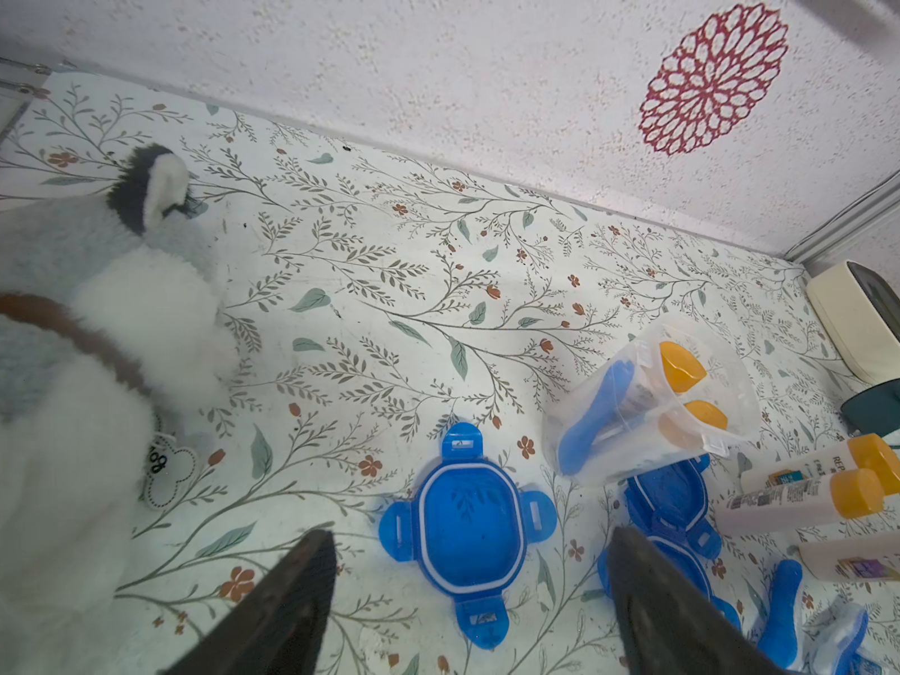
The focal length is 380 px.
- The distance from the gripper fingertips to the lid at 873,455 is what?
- 0.380 m
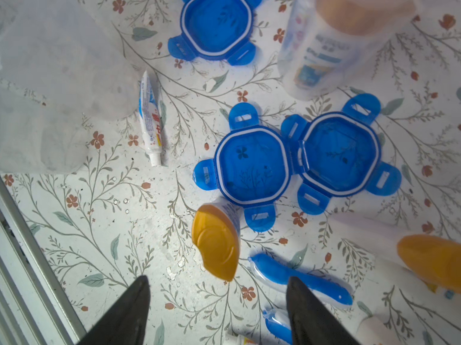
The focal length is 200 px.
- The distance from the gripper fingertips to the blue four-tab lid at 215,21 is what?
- 0.269 m
